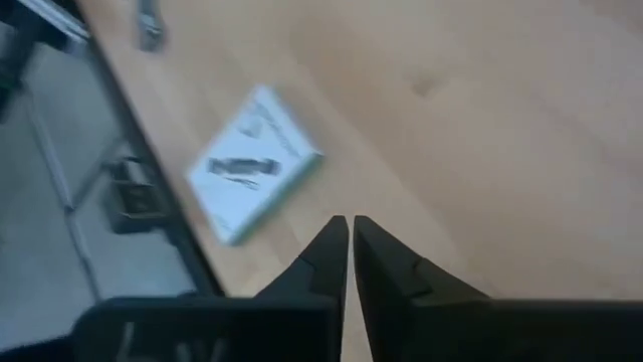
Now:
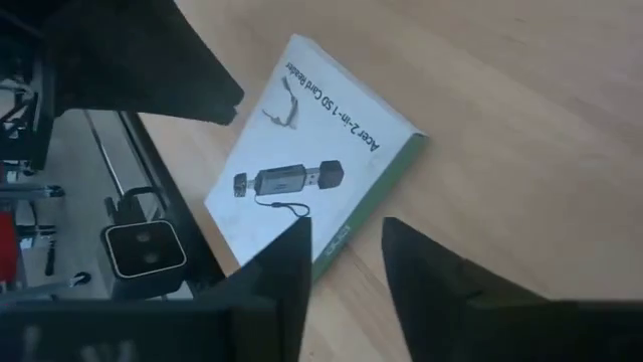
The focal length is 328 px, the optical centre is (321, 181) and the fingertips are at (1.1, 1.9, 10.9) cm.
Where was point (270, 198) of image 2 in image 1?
[234, 176]
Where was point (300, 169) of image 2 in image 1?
[256, 162]
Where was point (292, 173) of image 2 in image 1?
[252, 164]
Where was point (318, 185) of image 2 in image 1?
[266, 173]
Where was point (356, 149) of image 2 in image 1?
[288, 156]
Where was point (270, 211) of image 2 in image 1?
[232, 183]
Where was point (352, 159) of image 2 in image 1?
[285, 161]
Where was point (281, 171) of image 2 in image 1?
[246, 162]
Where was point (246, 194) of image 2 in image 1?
[217, 171]
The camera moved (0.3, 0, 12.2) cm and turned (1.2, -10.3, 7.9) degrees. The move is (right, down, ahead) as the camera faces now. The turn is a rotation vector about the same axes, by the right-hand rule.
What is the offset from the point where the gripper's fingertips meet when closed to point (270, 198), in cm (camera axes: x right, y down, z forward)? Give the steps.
Same point in image 1: (234, 176)
Lens distortion: small
Corrected for the turn = (234, 176) rotated by (-1.2, 10.3, -7.9) degrees = (295, 191)
Disparity in x = 295 − 270 = 25 px
Pixels from centre = 295 − 321 = -26 px
Depth = (focal length × move right − pixels from centre × move ahead) ÷ disparity = (328 × 0.3 − (-26) × 12.2) ÷ 25 = (98.4 − (-317.2)) ÷ 25 = 415.6 ÷ 25 = 16.6 cm
Right of the camera = (x − centre x) × depth ÷ focal length = (270 − 321) × 16.6 ÷ 328 = -2.6 cm
Down from the camera = (y − centre y) × depth ÷ focal length = (198 − 181) × 16.6 ÷ 328 = 0.9 cm
Offset = (right, down, depth) − fingertips = (-2.6, 0.9, 16.6) − (1.1, 1.9, 10.9) = (-3.7, -1.0, 5.7) cm
Would the fingertips close on that exact spot? no
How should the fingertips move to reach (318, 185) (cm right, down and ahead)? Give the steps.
Same point in image 1: (266, 173)
Lens distortion: small
Corrected for the turn = (266, 173) rotated by (-1.2, 10.3, -7.9) degrees = (325, 183)
Disparity in x = 325 − 318 = 7 px, too small to triangulate
Depth ≈ 14.3 cm
Right of the camera = (x − centre x) × depth ÷ focal length = (318 − 321) × 14.3 ÷ 328 = -0.1 cm
Down from the camera = (y − centre y) × depth ÷ focal length = (185 − 181) × 14.3 ÷ 328 = 0.2 cm
Offset = (right, down, depth) − fingertips = (-0.1, 0.2, 14.3) − (1.1, 1.9, 10.9) = (-1.2, -1.7, 3.4) cm
Would the fingertips close on that exact spot? no
